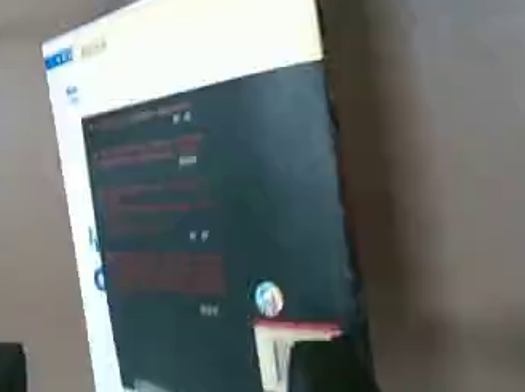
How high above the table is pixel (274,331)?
Roughly 2.1 inches
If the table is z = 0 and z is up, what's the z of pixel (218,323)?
Roughly 2.1 inches
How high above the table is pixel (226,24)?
Roughly 2.0 inches
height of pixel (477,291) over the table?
Roughly 0.0 inches
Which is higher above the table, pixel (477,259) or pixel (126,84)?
Pixel (126,84)
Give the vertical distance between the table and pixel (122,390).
Roughly 2.0 inches
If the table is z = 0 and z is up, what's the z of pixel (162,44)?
Roughly 2.0 inches
